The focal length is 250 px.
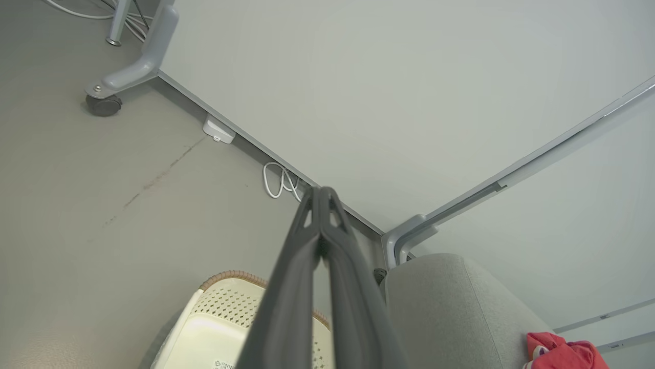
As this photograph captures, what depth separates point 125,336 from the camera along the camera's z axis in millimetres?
374

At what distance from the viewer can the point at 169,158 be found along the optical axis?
61.7 cm

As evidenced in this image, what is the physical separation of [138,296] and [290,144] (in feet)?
1.676

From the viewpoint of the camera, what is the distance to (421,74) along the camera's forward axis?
2.012 feet

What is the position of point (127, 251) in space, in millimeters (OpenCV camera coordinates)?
(-365, 136, 445)

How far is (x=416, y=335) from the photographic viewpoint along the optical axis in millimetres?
541

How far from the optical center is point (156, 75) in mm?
663

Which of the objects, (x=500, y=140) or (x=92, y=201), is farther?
(x=500, y=140)

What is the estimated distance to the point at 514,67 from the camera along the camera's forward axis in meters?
0.584

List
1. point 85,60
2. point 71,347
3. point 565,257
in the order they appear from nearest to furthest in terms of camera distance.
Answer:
point 71,347 → point 85,60 → point 565,257

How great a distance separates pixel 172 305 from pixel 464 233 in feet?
3.054

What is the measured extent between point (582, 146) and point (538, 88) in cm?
24.9

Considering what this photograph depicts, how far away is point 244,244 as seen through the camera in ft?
2.030

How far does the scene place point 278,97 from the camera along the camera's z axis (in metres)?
0.680

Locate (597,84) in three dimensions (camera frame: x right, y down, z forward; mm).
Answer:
(674, -230, 584)

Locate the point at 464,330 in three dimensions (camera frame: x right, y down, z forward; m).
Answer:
(0.274, 0.306, 0.486)

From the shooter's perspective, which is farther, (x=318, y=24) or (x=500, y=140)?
(x=500, y=140)

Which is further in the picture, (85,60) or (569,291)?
(569,291)

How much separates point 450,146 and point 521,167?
0.242 metres

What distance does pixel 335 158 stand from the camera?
782mm

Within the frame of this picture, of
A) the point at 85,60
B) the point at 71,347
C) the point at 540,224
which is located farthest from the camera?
the point at 540,224

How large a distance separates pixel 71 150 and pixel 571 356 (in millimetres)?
1009

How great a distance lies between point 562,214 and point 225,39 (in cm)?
117.7
